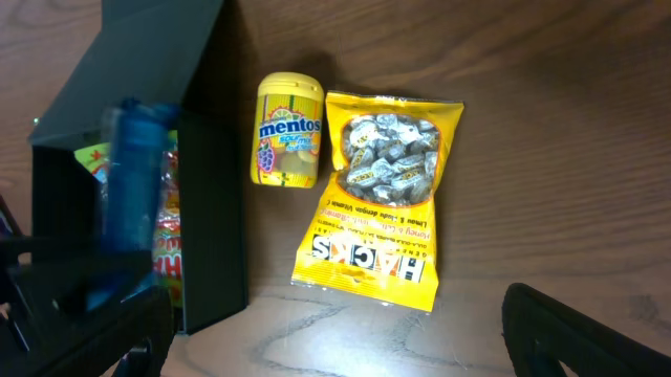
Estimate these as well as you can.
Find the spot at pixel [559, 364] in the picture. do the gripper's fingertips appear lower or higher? higher
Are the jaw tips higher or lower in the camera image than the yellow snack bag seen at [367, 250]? lower
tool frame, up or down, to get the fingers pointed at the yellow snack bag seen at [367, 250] down
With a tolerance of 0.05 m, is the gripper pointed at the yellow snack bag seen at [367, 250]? no
